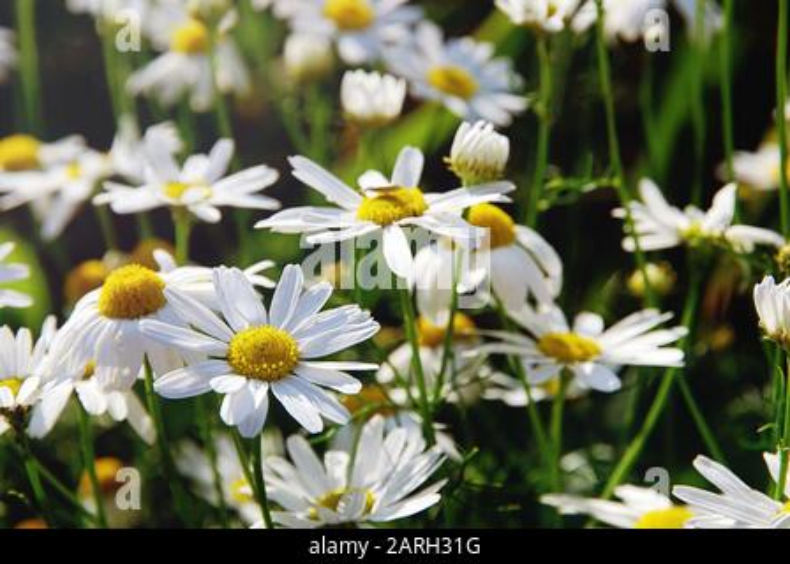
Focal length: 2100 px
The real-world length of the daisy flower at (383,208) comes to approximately 5 centimeters.
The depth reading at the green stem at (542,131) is 47 centimeters.
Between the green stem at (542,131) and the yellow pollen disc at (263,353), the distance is 12 centimeters.
